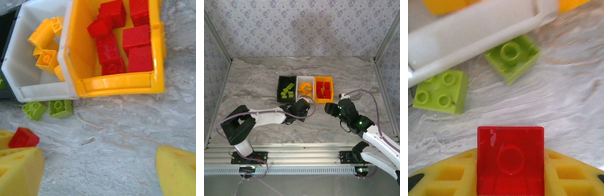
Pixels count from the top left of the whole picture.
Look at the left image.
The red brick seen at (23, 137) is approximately 3.5 centimetres in width.
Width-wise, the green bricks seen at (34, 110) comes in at 3.6 centimetres.
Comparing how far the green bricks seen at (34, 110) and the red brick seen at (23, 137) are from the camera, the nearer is the red brick.
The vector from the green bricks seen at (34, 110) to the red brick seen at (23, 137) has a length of 6.3 centimetres.
